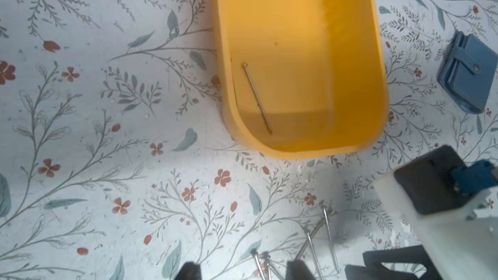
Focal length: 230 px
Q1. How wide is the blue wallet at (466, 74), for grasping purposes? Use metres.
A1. 0.087 m

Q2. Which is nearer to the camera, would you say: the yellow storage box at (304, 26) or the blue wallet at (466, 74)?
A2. the yellow storage box

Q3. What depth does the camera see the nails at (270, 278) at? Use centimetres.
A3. 23.5 cm

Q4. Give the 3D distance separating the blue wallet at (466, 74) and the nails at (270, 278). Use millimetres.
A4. 402 mm

